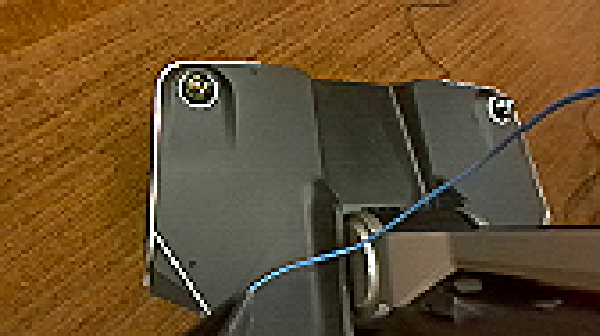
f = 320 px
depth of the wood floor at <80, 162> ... 66.2 cm
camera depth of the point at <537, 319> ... 19.9 cm
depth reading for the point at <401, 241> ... 32.5 cm
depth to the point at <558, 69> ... 113.4 cm
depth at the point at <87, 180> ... 66.1 cm
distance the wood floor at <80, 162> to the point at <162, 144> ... 37.5 cm
